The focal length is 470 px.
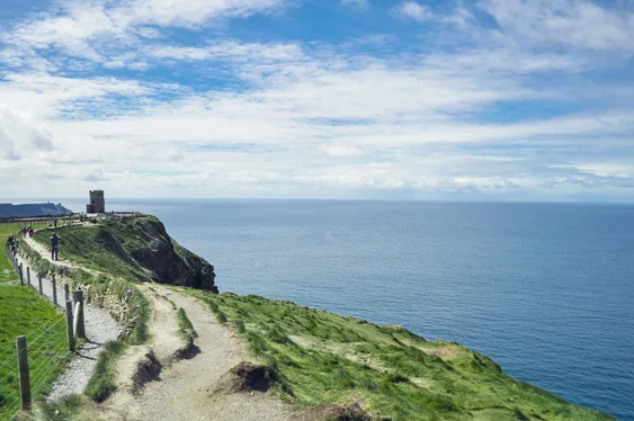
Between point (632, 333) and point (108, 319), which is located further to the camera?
point (632, 333)

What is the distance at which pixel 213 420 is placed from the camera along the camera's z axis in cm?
1734

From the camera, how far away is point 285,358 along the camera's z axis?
26680 millimetres

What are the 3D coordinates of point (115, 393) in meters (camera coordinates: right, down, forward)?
(-7.93, 7.21, 18.32)

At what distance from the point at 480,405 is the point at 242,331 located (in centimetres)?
1518

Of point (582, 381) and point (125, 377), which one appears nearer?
point (125, 377)

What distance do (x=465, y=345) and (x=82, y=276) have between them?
5780 centimetres

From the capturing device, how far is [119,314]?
31.6m

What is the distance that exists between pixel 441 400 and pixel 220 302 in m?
23.3

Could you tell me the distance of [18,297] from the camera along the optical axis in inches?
1372

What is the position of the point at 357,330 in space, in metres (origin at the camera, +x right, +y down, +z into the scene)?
(4.26, 12.63, 48.85)

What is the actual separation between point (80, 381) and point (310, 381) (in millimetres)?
10596

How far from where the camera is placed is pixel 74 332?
23215 mm

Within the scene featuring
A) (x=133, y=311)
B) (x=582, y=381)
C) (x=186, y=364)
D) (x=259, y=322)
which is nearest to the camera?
(x=186, y=364)

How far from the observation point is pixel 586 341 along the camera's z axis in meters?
74.3

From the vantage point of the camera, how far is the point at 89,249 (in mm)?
67347

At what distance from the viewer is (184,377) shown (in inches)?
843

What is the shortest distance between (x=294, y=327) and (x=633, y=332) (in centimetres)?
6753

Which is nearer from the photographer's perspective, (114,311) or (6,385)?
(6,385)

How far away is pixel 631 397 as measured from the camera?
2162 inches

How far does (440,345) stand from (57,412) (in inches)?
1642

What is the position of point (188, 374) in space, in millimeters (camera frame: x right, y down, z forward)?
(-6024, 7702, 21853)

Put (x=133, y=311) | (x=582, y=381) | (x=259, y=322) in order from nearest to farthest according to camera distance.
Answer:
(x=133, y=311) → (x=259, y=322) → (x=582, y=381)
